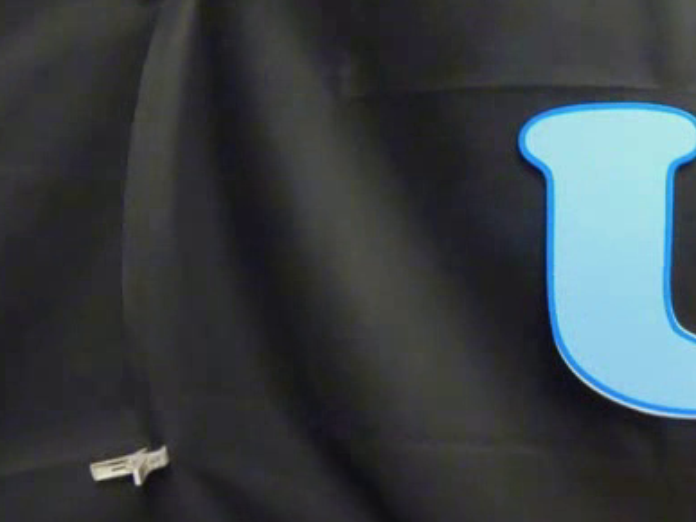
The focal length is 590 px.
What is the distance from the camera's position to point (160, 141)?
2.324ft

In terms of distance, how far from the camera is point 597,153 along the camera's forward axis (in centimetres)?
45.1

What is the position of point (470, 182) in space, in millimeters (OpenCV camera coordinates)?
(110, -83, 518)

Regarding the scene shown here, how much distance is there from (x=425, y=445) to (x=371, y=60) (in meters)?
0.45

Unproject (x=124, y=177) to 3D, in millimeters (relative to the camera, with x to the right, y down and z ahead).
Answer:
(-295, -125, 707)

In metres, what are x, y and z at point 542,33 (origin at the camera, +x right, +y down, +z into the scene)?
(0.164, -0.246, 0.478)

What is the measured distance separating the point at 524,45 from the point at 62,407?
2.193 feet

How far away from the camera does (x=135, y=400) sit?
69.3cm

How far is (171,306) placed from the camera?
2.294ft

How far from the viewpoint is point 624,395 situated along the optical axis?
436 millimetres

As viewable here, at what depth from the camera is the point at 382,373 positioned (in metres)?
0.57

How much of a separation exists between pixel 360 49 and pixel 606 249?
0.35 metres

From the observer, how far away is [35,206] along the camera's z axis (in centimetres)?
61.5

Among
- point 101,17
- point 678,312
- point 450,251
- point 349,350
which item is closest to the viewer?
point 678,312

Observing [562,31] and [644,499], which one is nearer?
[644,499]

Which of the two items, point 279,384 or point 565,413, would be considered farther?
point 279,384

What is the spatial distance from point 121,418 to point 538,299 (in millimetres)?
535

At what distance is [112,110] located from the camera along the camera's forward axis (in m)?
0.69

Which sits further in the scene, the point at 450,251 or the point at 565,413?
the point at 450,251

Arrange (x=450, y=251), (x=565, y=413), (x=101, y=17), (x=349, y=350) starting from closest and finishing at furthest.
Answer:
(x=565, y=413), (x=450, y=251), (x=349, y=350), (x=101, y=17)

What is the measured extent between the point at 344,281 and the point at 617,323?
0.28m

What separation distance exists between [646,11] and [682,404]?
0.40 m

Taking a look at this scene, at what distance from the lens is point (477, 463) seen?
0.51m
